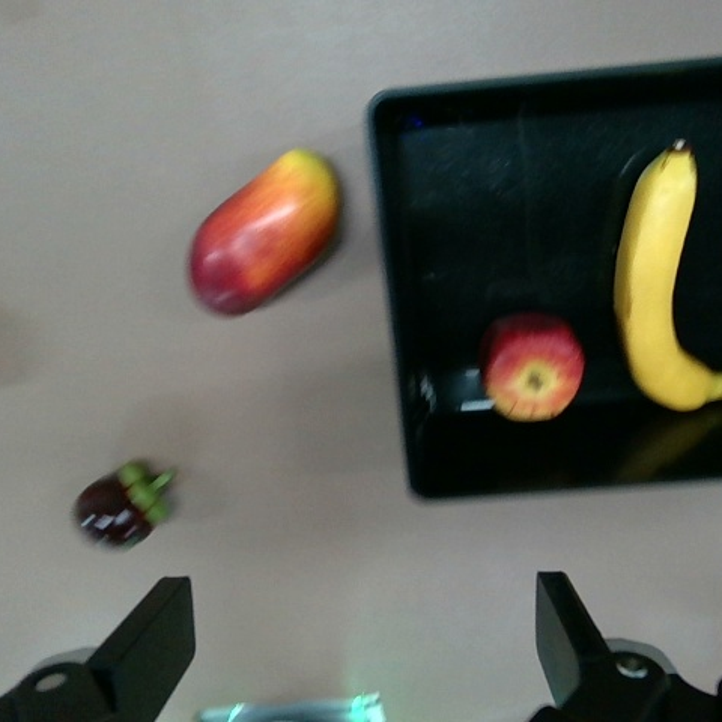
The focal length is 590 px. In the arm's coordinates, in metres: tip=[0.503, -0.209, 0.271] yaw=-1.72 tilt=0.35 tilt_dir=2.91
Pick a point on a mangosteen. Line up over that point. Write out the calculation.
Mangosteen: at (121, 506)
Where the gripper would land: (394, 343)
Error right in the image ≈ -0.217 m
Error up in the image ≈ -0.155 m
Image right, in the arm's axes = (cos(yaw), sin(yaw)) = (cos(-1.72), sin(-1.72)) = (-0.149, -0.989)
Image up, in the arm's axes = (-sin(yaw), cos(yaw)) = (0.989, -0.149)
Move = error right · image right + error up · image up = -0.217 · (-0.149, -0.989) + (-0.155) · (0.989, -0.149) = (-0.121, 0.238) m
New position = tip + move = (0.503, -0.209) + (-0.121, 0.238) = (0.382, 0.029) m
Distance to move = √((-0.121)² + 0.238²) = 0.267 m
Lined up before the move (within 0.02 m)? 0.267 ≥ 0.02, so no
